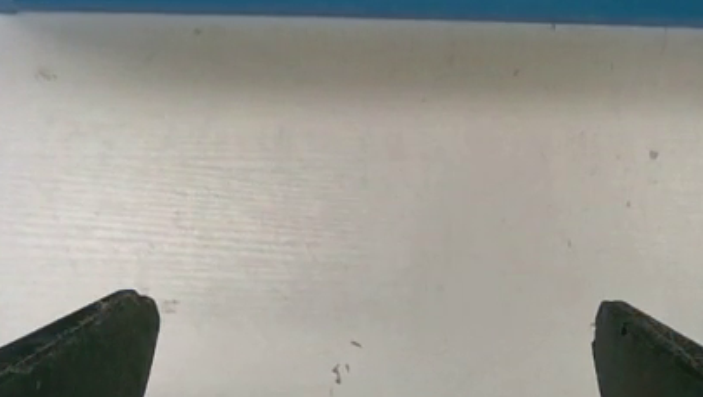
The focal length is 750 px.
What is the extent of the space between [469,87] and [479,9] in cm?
4.0

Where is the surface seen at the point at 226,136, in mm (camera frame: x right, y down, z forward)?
(-58, -29, 361)

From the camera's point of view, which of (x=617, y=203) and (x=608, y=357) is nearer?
(x=608, y=357)

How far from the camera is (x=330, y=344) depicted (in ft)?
1.151

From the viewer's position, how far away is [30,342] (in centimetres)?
11.4

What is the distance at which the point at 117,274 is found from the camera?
0.343 m

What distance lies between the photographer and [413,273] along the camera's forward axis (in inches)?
14.26

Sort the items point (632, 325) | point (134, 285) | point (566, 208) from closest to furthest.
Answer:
point (632, 325) < point (134, 285) < point (566, 208)

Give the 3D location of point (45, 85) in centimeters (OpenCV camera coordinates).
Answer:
(-13.9, -5.1, 35.3)

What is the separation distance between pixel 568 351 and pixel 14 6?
30.7 centimetres

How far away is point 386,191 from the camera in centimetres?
36.7

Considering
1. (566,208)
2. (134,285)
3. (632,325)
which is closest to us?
(632,325)

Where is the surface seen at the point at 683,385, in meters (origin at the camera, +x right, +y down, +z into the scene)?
(0.045, 0.026, 0.099)

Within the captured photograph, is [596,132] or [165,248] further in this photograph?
[596,132]

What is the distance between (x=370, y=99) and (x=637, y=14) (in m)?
0.153

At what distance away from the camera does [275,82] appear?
369 millimetres

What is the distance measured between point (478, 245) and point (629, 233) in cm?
8.3

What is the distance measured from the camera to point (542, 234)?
0.375 metres

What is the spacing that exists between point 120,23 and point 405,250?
0.565 ft

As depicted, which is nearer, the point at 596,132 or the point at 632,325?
the point at 632,325

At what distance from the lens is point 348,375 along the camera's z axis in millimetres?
349

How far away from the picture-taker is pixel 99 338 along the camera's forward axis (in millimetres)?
125

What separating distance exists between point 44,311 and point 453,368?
0.188 meters
